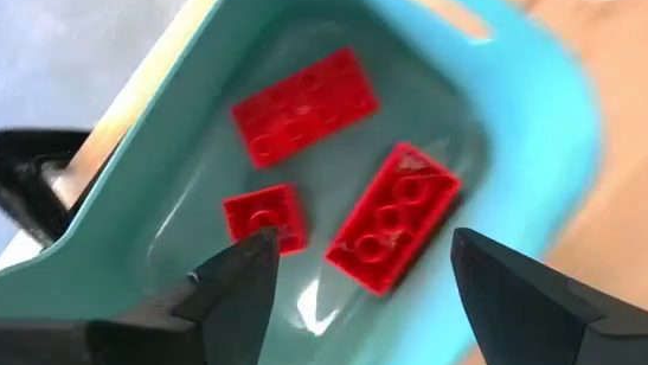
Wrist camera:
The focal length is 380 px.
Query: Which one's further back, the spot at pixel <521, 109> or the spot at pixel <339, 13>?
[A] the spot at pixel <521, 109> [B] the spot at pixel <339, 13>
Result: B
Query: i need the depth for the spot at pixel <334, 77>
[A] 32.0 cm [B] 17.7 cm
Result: B
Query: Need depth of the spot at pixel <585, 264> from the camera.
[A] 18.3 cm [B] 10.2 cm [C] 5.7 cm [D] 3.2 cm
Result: A
